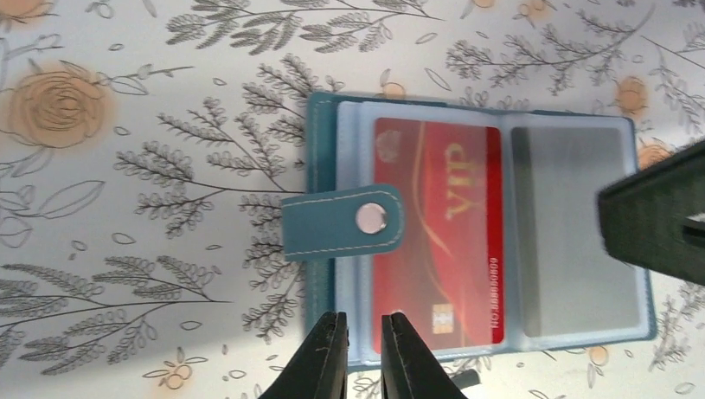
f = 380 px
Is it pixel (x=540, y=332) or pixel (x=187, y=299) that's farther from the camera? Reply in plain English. Pixel (x=540, y=332) is more distant.
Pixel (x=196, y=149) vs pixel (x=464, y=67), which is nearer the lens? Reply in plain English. That would be pixel (x=196, y=149).
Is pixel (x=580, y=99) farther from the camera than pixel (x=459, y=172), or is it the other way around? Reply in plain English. It would be pixel (x=580, y=99).
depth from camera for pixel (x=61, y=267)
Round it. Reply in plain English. 12 centimetres or so.
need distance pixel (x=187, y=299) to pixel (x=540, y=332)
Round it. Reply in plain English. 14 centimetres
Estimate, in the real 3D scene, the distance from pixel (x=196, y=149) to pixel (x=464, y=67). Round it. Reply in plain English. It's about 12 centimetres.
